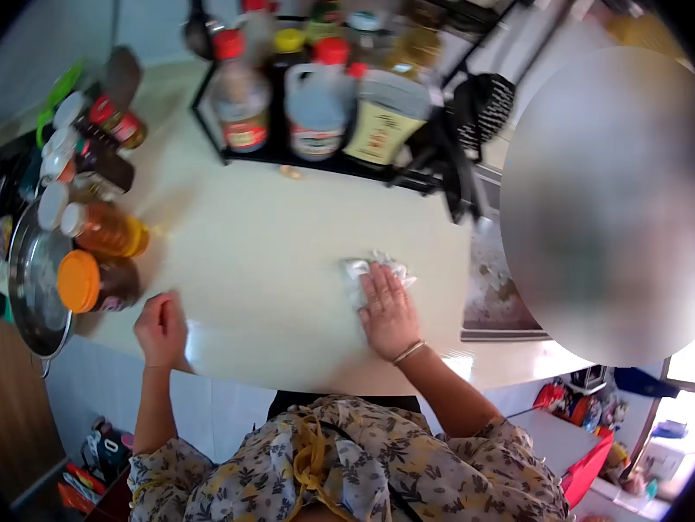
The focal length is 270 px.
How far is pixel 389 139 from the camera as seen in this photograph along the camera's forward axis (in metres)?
0.310

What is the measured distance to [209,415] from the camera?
43.60 inches

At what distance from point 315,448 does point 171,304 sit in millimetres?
312

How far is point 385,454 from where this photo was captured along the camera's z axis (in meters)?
0.195

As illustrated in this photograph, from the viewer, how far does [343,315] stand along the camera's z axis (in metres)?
0.413

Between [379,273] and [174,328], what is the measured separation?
0.341m

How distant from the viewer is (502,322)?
681mm

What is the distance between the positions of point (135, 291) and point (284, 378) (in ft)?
1.014

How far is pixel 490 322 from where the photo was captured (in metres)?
0.674

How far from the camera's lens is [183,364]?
0.356m

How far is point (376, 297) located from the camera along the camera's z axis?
41.1 centimetres

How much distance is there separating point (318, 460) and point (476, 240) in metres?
0.666

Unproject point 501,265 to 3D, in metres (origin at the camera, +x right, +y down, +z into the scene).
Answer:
(0.455, 0.012, 0.691)

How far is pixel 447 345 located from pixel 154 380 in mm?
513

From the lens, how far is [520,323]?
69.9cm

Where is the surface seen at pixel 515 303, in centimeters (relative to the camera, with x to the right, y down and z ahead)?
(52.3, 12.6, 70.0)

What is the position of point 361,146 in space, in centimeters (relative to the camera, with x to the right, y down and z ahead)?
(2.0, -16.0, 34.7)

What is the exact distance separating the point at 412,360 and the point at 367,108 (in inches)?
13.62
